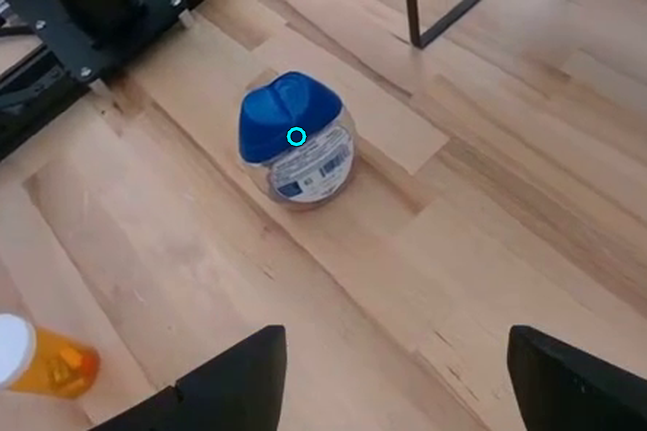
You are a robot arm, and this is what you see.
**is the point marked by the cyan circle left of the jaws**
Yep.

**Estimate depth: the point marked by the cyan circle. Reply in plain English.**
It's 27.9 cm away.

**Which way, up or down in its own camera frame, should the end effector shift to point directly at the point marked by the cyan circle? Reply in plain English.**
Up from the camera's view.

